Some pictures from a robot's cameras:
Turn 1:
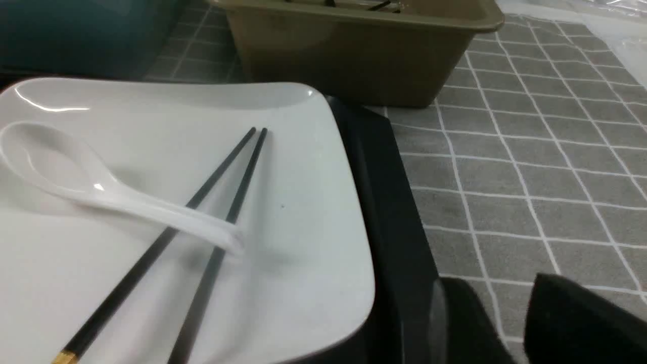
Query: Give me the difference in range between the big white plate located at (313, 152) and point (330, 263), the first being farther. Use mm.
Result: Approx. 68 mm.
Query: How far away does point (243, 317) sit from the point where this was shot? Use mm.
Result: Approx. 234 mm.
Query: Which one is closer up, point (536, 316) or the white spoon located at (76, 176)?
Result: Point (536, 316).
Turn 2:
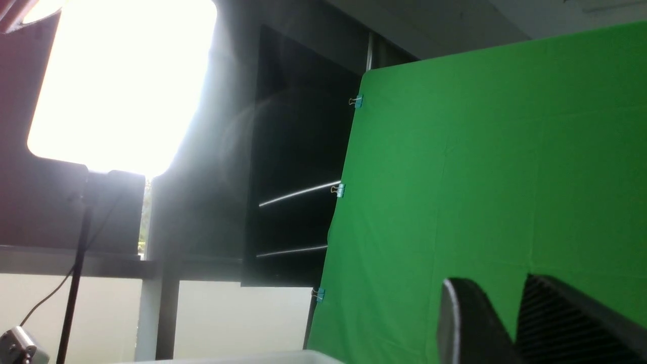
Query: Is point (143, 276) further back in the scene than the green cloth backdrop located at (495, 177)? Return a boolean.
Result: True
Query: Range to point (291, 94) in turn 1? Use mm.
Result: Approx. 362 mm.
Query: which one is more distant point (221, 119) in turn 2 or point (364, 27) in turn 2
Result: Point (364, 27) in turn 2.
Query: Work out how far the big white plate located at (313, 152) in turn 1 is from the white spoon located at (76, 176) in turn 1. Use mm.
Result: Approx. 155 mm.
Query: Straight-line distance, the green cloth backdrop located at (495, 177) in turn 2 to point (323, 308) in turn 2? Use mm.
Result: Approx. 493 mm.
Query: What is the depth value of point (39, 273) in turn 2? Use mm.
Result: Approx. 1386 mm.
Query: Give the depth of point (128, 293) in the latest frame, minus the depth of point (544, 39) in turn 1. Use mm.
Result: 1127 mm.
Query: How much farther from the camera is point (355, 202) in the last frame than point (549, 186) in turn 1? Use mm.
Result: 772 mm.
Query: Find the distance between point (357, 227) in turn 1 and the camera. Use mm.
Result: Approx. 274 mm.
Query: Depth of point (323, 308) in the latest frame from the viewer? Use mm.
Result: Approx. 1075 mm.
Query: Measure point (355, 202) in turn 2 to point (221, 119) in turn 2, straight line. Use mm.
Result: Approx. 825 mm.
